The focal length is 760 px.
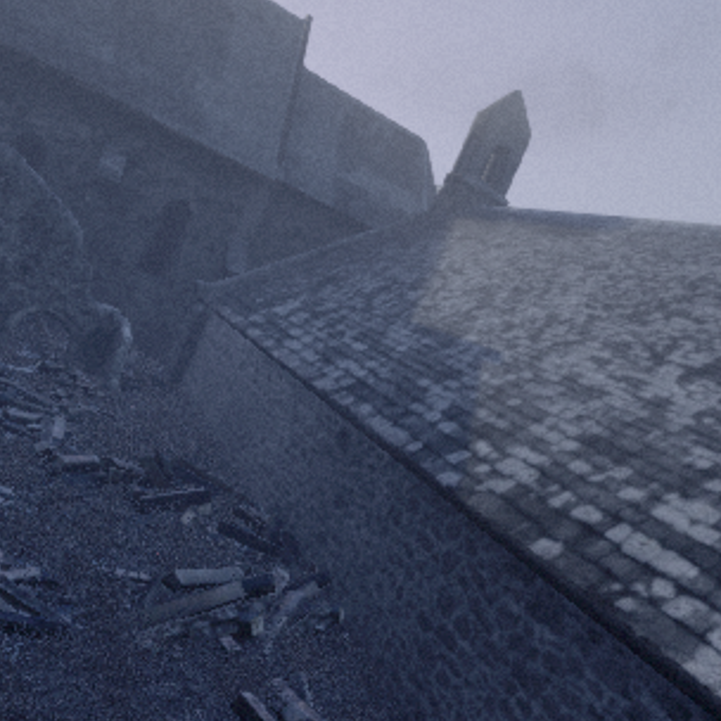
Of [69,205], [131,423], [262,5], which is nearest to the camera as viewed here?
[131,423]

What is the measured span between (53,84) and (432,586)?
19504 mm

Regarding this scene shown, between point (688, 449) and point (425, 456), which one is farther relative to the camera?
point (425, 456)

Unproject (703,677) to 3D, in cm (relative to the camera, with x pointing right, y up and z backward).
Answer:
(260, -239, -546)

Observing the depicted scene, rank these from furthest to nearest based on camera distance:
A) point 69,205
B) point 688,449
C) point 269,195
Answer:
point 269,195 > point 69,205 > point 688,449

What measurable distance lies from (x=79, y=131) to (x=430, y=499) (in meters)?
18.1

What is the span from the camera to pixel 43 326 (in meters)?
22.0

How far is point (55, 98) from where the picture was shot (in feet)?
74.2

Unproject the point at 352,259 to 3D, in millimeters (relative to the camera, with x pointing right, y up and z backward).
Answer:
(-130, 2946, -22436)

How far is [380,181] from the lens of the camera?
92.8 ft

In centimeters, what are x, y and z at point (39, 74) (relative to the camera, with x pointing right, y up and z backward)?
(-882, 798, -2233)

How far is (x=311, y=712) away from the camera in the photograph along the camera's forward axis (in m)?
7.92

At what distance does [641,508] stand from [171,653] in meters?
5.11

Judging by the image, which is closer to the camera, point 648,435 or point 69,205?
point 648,435

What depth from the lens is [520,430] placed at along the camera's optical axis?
32.4ft

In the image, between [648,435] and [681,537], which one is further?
[648,435]

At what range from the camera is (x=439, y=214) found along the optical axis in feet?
81.0

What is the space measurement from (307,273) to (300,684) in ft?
50.3

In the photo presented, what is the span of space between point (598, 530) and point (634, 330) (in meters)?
5.24

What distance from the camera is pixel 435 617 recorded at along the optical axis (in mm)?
8786

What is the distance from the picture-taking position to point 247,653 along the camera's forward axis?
28.7ft

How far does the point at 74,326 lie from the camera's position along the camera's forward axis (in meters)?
19.5

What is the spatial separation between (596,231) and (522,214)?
393 cm
